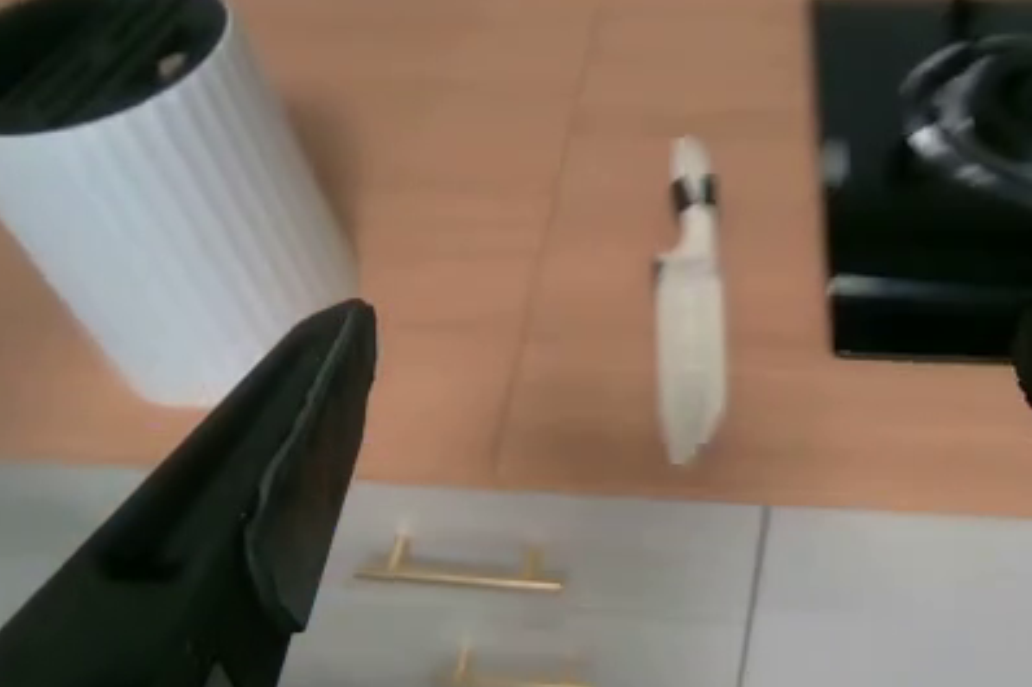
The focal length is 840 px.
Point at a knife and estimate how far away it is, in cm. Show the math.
Position in the image: (696, 330)
Opposite edges: (654, 302), (724, 302)
Apparent span = 724 - 654 = 70 px
True span: about 4.2 cm
Distance = focal length * true span / apparent span = 840 * 4.2 / 70 = 50.4 cm
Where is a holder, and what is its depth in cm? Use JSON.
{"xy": [141, 180], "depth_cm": 38.9}
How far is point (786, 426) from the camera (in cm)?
46.3
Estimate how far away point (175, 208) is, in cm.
40.8
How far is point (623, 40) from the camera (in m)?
0.676
